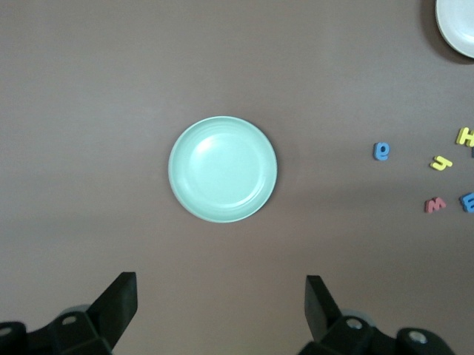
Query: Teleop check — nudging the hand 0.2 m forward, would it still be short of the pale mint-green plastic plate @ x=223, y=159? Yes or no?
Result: yes
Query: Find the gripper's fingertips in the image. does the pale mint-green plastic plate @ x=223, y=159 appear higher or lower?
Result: higher
